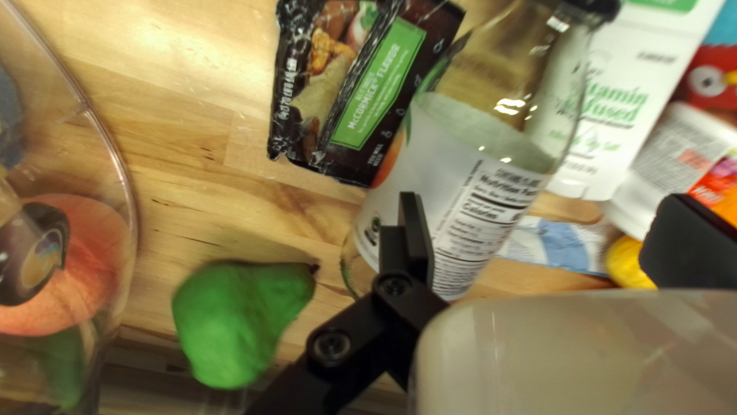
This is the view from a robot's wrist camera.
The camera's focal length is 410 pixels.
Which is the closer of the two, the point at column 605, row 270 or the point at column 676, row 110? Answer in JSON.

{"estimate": "point at column 676, row 110"}

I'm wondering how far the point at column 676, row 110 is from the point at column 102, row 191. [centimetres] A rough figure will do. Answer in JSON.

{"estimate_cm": 32}

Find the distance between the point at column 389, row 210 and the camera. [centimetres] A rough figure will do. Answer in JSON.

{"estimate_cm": 19}

